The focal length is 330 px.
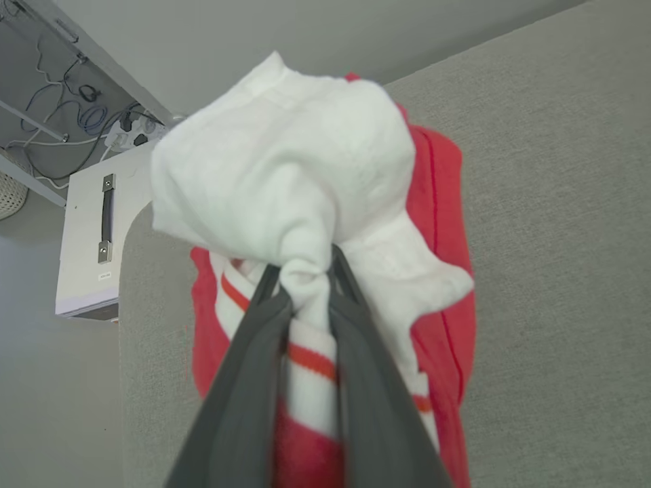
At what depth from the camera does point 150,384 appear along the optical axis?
303mm

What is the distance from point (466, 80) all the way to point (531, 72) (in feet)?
0.17

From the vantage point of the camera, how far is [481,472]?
0.715ft

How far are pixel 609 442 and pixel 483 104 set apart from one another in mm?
262

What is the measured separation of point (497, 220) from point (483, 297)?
6.0 cm

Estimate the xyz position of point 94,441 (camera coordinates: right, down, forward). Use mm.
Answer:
(-526, 455, 704)

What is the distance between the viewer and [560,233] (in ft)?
0.81

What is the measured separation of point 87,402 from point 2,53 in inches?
69.62

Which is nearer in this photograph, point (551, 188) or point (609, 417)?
point (609, 417)

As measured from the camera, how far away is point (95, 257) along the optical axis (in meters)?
0.61

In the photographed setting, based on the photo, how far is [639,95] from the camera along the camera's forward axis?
10.42 inches

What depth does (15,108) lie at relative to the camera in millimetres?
867

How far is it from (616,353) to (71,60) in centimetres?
171.6

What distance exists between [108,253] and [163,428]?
1.471 feet

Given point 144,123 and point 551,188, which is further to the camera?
point 144,123

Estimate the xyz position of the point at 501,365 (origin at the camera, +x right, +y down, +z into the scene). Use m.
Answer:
(0.117, 0.081, 0.231)

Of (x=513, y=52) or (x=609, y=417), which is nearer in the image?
(x=609, y=417)

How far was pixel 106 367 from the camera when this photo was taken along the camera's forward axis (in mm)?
749

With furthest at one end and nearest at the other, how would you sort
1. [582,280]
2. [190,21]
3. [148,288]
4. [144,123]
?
[144,123], [190,21], [148,288], [582,280]

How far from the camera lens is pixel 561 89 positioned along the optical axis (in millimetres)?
283

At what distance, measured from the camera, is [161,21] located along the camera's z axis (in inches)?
15.81

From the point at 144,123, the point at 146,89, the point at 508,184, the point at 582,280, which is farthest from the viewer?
the point at 144,123

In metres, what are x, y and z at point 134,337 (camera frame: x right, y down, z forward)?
(-0.199, 0.098, 0.328)
